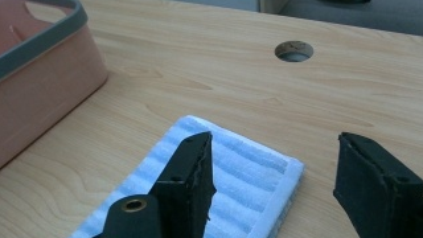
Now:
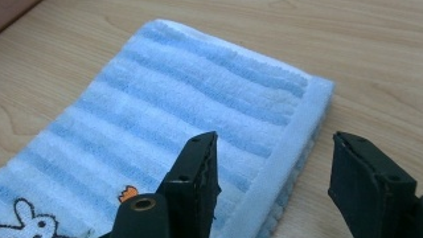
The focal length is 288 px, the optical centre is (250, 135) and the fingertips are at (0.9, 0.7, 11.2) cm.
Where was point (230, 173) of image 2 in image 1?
[238, 221]
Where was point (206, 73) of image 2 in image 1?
[223, 155]
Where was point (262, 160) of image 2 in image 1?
[258, 214]
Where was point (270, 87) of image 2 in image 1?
[263, 166]
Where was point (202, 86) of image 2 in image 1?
[220, 163]
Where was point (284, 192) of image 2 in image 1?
[272, 234]
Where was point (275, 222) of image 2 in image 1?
out of view
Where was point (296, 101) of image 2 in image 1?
[280, 175]
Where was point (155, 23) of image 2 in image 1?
[188, 118]
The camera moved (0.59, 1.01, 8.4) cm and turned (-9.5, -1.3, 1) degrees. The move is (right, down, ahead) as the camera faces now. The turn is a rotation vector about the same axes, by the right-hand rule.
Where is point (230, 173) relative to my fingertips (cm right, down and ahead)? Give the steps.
Match in image 1: (238, 221)
Lens distortion: small
Corrected for the turn = (238, 221) rotated by (9.5, 1.3, -1) degrees = (246, 171)
Shift in x = 246 − 230 = 16 px
Pixels from centre = 246 − 250 = -4 px
Depth = (focal length × move right − pixels from centre × move ahead) ÷ shift = (288 × 0.59 − (-4) × 8.4) ÷ 16 = (169.92 − (-33.6)) ÷ 16 = 203.52 ÷ 16 = 12.7 cm
Right of the camera = (x − centre x) × depth ÷ focal length = (230 − 250) × 12.7 ÷ 288 = -0.9 cm
Down from the camera = (y − centre y) × depth ÷ focal length = (173 − 135) × 12.7 ÷ 288 = 1.7 cm
From the fingertips = (right, down, depth) − fingertips = (-0.9, 1.7, 12.7) − (0.9, 0.7, 11.2) = (-1.8, 1.0, 1.5) cm
Would closing now pinch that exact spot? maybe
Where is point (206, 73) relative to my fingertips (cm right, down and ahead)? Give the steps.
Match in image 1: (223, 155)
Lens distortion: small
Corrected for the turn = (223, 155) rotated by (9.5, 1.3, -1) degrees = (229, 108)
Shift in y = 108 − 73 = 35 px
Pixels from centre = 108 − 135 = -27 px
Depth = (focal length × move down − pixels from centre × move ahead) ÷ shift = (288 × 1.01 − (-27) × 8.4) ÷ 35 = (290.88 − (-226.8)) ÷ 35 = 517.68 ÷ 35 = 14.8 cm
Right of the camera = (x − centre x) × depth ÷ focal length = (206 − 250) × 14.8 ÷ 288 = -2.3 cm
Down from the camera = (y − centre y) × depth ÷ focal length = (73 − 135) × 14.8 ÷ 288 = -3.2 cm
From the fingertips = (right, down, depth) − fingertips = (-2.3, -3.2, 14.8) − (0.9, 0.7, 11.2) = (-3.2, -3.9, 3.6) cm
Would closing now pinch that exact spot? no
